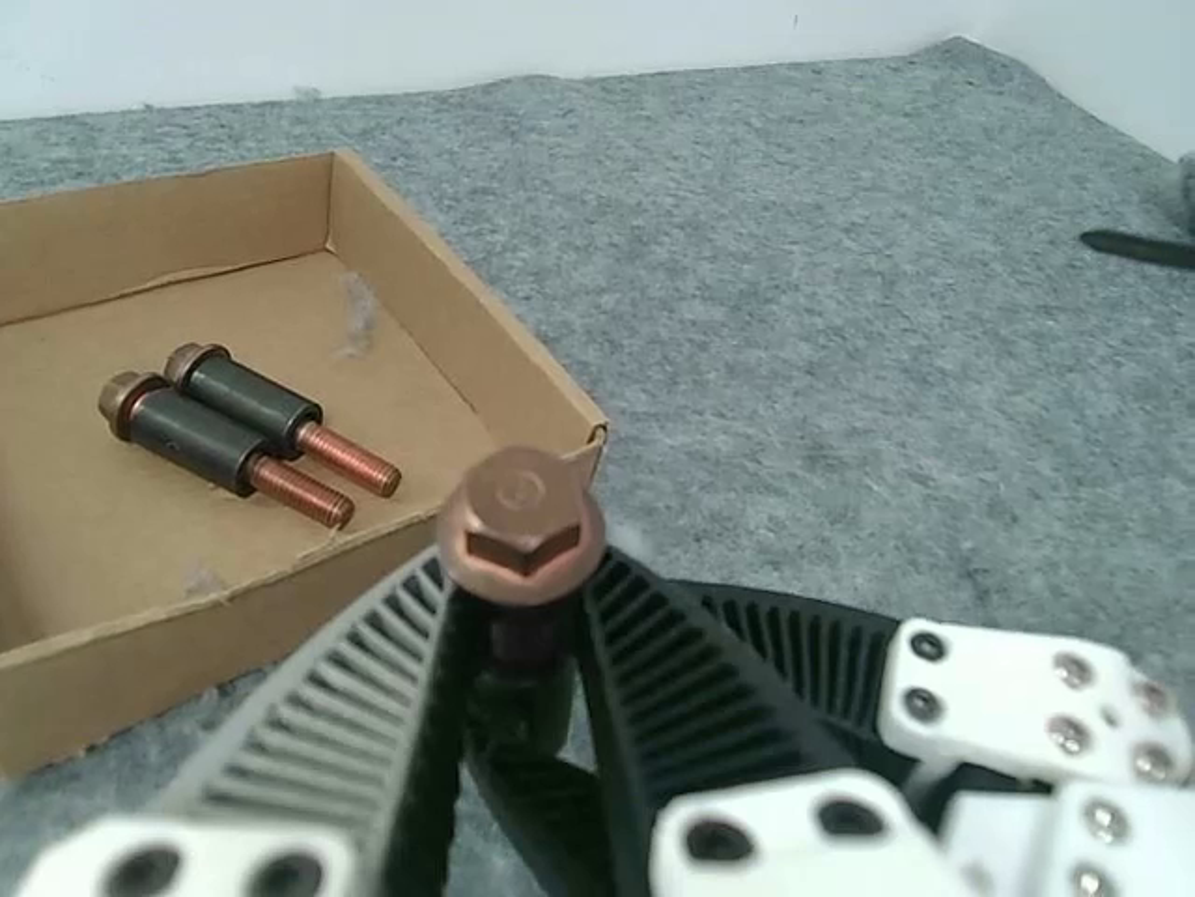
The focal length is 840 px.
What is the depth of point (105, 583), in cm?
23.9
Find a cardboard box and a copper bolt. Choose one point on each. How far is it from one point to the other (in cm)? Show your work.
Cardboard box: at (234, 256), depth ≈ 33.5 cm
Copper bolt: at (520, 531), depth ≈ 10.2 cm
Difference across the image ≈ 16.1 cm
Depth difference = 33.5 − 10.2 = 23.3 cm
Straight-line distance = √(difference across the image² + depth difference²) = √(16.1² + 23.3²) = 28.3 cm
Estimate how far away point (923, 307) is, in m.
0.420
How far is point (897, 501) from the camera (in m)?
0.317
